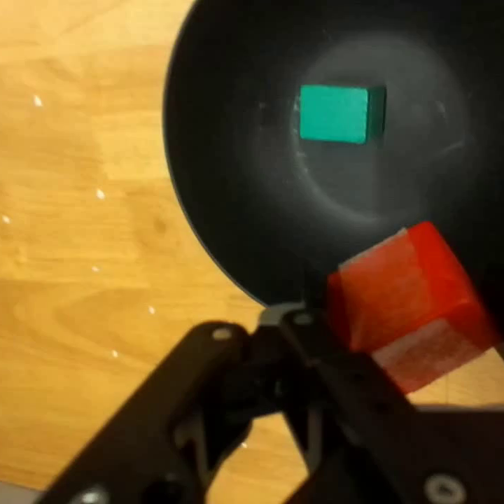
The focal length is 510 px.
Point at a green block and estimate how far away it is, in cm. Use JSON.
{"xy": [341, 110], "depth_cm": 23.2}
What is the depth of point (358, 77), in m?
0.261
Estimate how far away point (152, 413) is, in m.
0.090
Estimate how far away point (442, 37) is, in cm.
23.8
